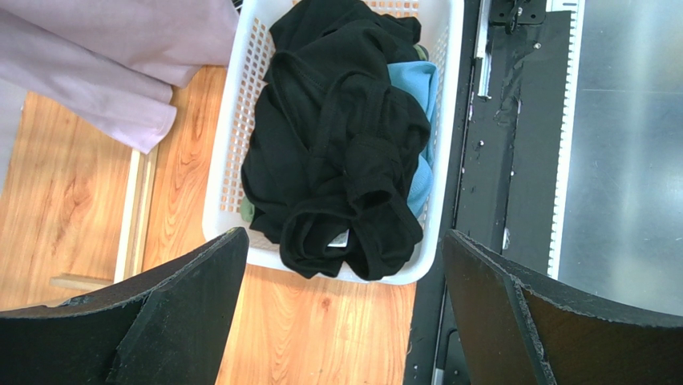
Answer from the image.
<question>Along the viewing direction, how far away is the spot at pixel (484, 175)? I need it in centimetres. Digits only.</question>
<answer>45.3</answer>
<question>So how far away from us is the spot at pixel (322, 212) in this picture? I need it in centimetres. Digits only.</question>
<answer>31.7</answer>
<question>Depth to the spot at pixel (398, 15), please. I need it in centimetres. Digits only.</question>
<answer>44.0</answer>
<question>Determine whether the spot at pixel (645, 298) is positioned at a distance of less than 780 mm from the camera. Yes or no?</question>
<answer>Yes</answer>
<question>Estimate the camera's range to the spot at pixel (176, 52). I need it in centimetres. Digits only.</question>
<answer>49.1</answer>
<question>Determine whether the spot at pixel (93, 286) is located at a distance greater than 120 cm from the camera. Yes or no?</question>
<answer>No</answer>
